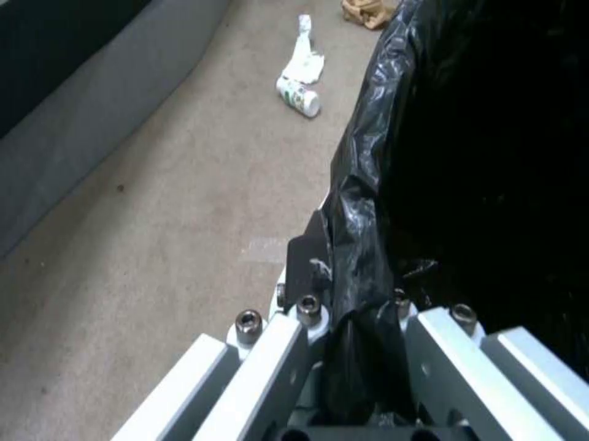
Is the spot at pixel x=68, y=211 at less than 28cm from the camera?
no
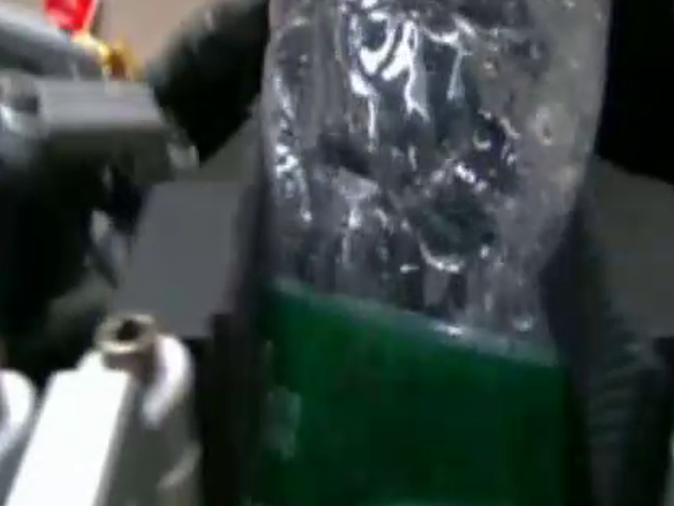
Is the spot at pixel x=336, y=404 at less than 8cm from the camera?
no
